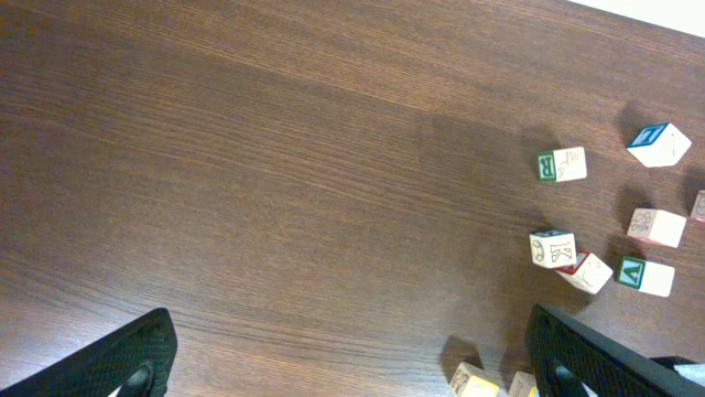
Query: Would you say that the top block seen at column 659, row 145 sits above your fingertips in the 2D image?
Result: Yes.
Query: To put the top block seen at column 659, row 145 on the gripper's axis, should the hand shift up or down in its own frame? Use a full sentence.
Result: To aim directly at the top block seen at column 659, row 145, the end effector must shift, in its own frame, down.
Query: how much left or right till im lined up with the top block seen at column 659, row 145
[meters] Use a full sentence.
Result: The lateral shift required before the jaws line up with the top block seen at column 659, row 145 is 0.299 m right.
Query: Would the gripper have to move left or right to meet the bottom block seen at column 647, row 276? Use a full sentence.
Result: To grasp the bottom block seen at column 647, row 276, the jaws have to slide right.
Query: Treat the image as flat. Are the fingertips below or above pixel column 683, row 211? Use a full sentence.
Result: The fingertips appear below pixel column 683, row 211 in the image.
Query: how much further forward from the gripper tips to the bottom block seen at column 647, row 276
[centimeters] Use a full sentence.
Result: In the pointing direction, the distance still to close between the jaws and the bottom block seen at column 647, row 276 is 21.1 cm.
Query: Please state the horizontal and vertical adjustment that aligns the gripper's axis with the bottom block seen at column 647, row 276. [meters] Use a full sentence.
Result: To center the bottom block seen at column 647, row 276 on the tool axis, the gripper moves 0.290 m right and 0.150 m down.
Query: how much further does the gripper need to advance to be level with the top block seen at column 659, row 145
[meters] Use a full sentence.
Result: The approach depth from the fingertips to the top block seen at column 659, row 145 is about 0.264 m.
